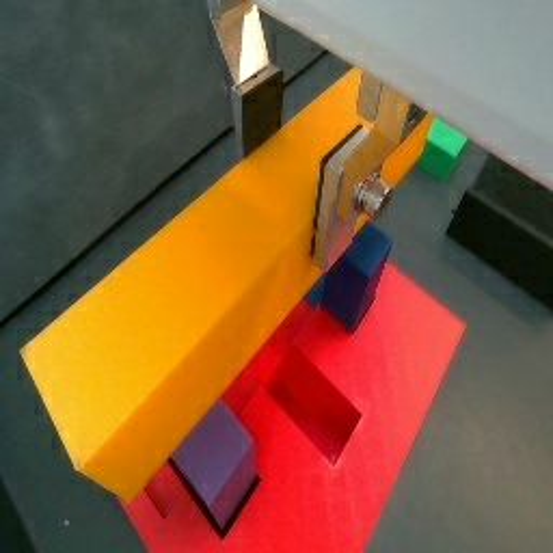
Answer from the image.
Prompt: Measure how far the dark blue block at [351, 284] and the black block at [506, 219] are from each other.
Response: approx. 7.9 inches

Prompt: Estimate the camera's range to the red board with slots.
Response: approx. 9.5 inches

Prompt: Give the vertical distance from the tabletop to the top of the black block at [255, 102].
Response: approx. 8.2 inches

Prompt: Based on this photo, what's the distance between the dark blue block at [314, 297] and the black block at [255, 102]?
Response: approx. 6.5 inches

